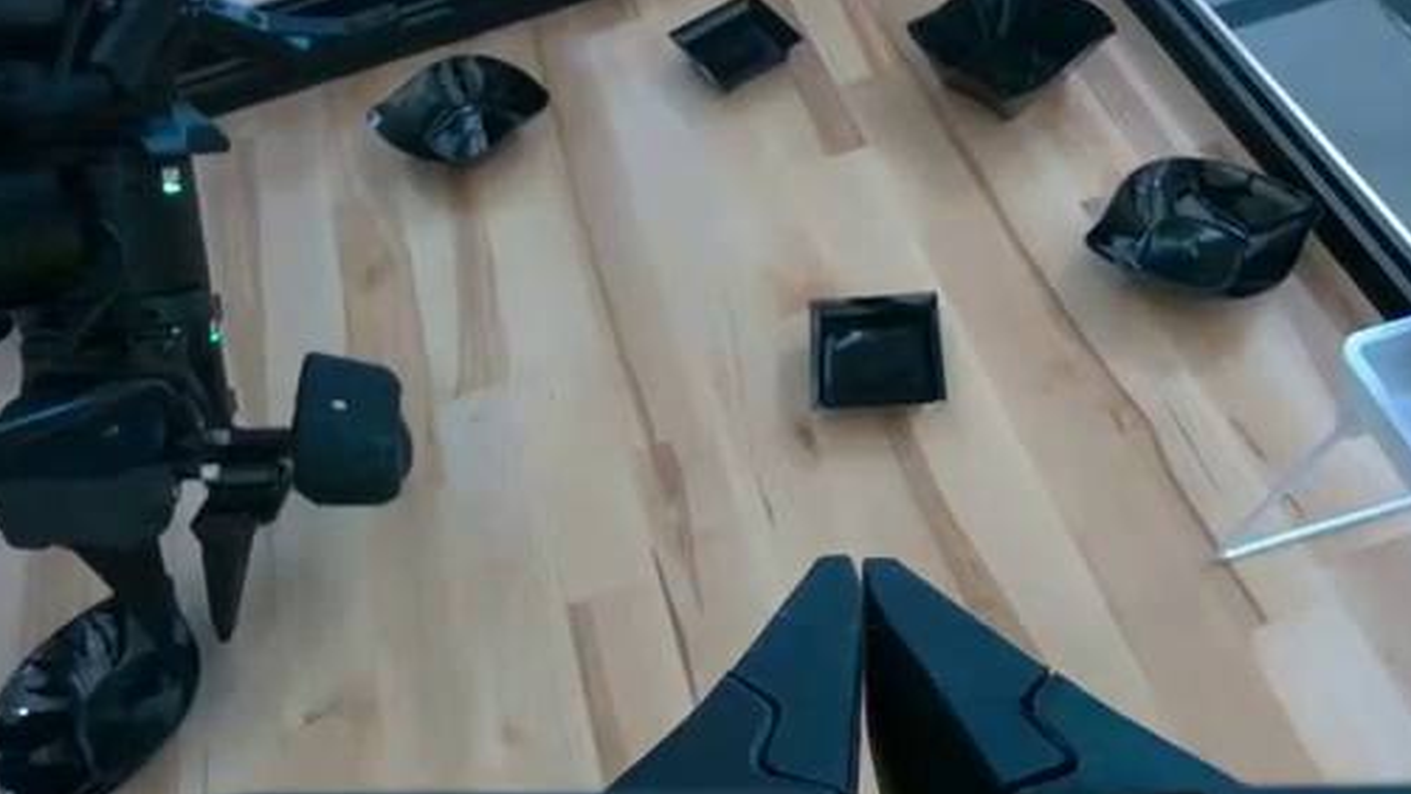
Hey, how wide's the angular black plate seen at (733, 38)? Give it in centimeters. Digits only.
6.0
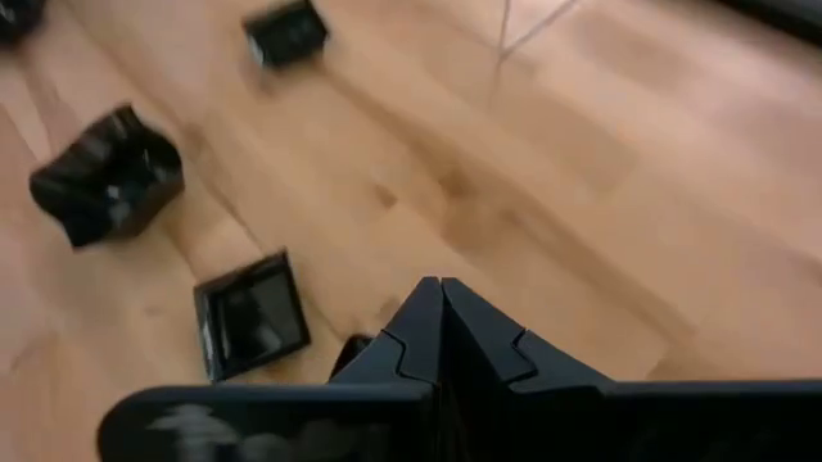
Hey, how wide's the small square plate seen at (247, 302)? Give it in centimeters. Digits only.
6.2
